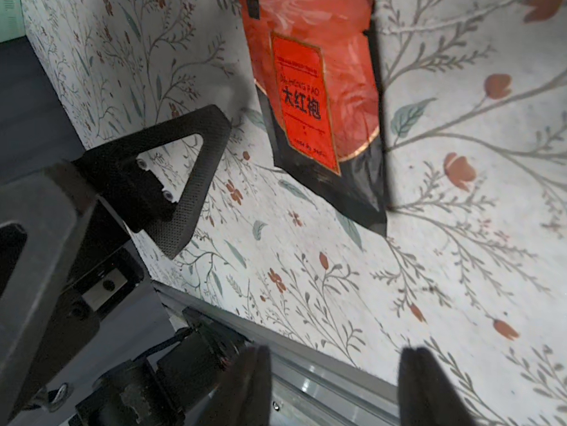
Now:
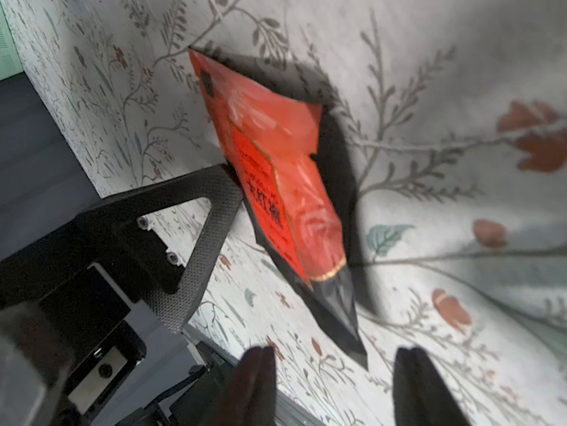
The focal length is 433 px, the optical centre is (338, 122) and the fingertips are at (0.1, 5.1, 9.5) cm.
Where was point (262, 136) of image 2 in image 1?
[314, 31]
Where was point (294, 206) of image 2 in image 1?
[337, 89]
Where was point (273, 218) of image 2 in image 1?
[309, 113]
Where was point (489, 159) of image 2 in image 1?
[503, 19]
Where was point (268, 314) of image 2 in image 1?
[276, 242]
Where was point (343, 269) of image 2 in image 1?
[373, 143]
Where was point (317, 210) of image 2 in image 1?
[358, 89]
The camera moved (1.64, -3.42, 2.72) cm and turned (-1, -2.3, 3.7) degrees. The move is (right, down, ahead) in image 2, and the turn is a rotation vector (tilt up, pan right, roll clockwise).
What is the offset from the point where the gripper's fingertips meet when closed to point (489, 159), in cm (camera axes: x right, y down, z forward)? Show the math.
Match in image 1: (503, 19)
Lens distortion: small
Corrected for the turn = (503, 19) rotated by (1, 2.3, -3.7) degrees = (517, -2)
Parallax in y = -2 - 159 = -161 px
Pixels from centre = -2 - 122 = -124 px
Depth = (focal length * move down - pixels from centre * move ahead) / parallax = (433 * (-3.42) - (-124) * 2.72) / (-161) = (-1480.86 - (-337.28)) / (-161) = -1143.58 / (-161) = 7.1 cm
Right of the camera = (x - centre x) * depth / focal length = (489 - 338) * 7.1 / 433 = 2.5 cm
Down from the camera = (y - centre y) * depth / focal length = (159 - 122) * 7.1 / 433 = 0.6 cm
From the fingertips = (right, down, depth) - fingertips = (2.5, 0.6, 7.1) - (0.1, 5.1, 9.5) = (2.4, -4.5, -2.4) cm
Would the fingertips close on that exact spot? no
